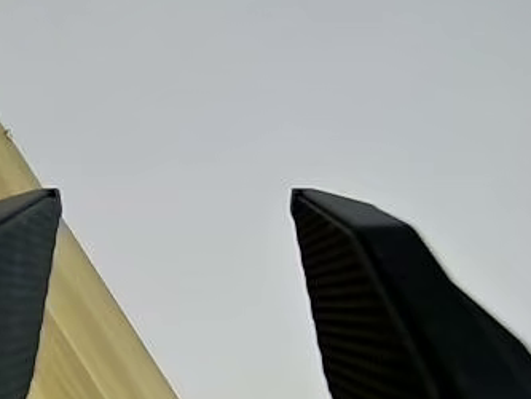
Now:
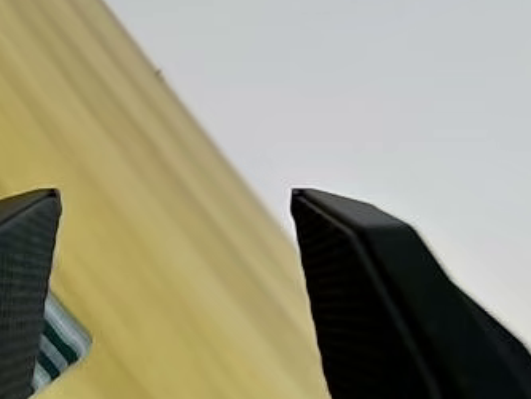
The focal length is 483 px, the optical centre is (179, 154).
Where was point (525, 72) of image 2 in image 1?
[326, 169]
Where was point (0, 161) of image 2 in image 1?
out of view
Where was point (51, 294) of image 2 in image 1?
out of view
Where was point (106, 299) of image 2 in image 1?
out of view
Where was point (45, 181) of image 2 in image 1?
out of view
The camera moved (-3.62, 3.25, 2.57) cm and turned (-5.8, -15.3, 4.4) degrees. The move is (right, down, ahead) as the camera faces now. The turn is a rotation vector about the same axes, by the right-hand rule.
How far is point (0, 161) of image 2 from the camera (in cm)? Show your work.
Same point in image 1: out of view, so can't triangulate
Depth by eye ≈ 35.0 cm
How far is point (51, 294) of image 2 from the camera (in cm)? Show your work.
Same point in image 1: out of view, so can't triangulate
Depth by eye ≈ 30.0 cm
